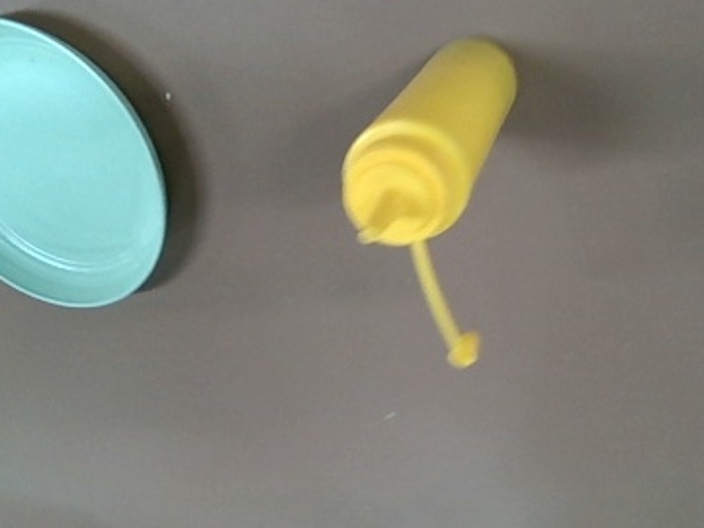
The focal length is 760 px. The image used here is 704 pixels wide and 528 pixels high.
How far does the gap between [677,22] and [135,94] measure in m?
0.30

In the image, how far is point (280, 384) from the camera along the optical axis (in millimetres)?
544

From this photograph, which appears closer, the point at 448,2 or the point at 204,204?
the point at 448,2

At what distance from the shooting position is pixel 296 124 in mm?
440

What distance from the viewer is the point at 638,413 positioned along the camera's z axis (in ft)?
1.51

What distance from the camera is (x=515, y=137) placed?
15.86 inches

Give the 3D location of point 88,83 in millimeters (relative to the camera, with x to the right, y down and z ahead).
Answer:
(-158, -108, 457)

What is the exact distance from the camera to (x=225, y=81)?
0.44 m

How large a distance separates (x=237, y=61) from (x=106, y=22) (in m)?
0.09

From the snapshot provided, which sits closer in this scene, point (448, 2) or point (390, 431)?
point (448, 2)

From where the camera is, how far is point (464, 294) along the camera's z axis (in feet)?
1.51

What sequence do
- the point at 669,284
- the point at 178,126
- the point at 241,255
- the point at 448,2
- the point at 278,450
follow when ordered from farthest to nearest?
the point at 278,450, the point at 241,255, the point at 178,126, the point at 669,284, the point at 448,2

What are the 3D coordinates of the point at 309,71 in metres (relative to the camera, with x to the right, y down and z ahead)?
(-0.023, -0.105, 0.422)

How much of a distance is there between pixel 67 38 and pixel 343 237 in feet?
0.67

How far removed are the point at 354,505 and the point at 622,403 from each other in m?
0.23

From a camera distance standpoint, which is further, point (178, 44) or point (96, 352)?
point (96, 352)

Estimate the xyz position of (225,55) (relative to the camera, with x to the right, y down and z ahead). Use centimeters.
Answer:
(-7.1, -11.7, 43.3)

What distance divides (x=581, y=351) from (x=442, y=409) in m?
0.10

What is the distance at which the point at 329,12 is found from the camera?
403mm

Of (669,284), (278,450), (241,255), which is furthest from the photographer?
(278,450)

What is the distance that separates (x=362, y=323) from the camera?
0.49m

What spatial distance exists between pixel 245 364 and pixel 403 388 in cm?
11.9

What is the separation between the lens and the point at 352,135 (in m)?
0.43
